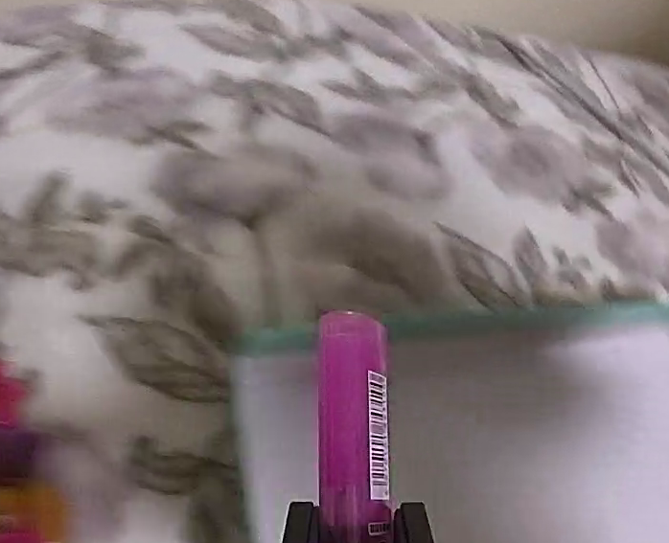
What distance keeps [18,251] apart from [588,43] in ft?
1.38

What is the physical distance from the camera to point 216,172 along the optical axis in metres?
0.25

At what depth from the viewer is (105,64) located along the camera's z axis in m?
0.28

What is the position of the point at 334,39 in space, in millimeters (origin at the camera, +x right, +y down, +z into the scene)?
(0, -135, 323)

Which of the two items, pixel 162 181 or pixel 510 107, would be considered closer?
pixel 162 181

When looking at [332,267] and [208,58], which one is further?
[208,58]

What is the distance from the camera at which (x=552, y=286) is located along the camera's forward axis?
10.13 inches

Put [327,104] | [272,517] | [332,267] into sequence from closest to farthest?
[272,517] → [332,267] → [327,104]

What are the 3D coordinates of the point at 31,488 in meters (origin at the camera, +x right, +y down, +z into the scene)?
(-0.102, 0.068, 0.167)

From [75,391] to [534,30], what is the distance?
391 mm

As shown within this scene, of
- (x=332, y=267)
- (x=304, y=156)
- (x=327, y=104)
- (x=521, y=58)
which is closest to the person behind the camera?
(x=332, y=267)

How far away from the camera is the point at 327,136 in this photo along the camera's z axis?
0.28m

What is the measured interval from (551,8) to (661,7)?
0.10 metres

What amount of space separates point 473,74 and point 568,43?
14.4cm

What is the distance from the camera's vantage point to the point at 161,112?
10.52 inches

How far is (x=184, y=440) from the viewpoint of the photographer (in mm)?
190

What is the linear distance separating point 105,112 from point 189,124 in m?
0.04

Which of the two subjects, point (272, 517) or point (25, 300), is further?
point (25, 300)

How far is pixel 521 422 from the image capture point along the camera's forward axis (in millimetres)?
214

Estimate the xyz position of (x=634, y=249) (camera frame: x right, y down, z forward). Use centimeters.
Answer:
(15.8, -1.6, 28.4)

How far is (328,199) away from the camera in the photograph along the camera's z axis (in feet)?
0.84

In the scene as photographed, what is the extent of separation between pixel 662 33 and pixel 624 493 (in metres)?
0.39

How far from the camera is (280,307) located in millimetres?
223
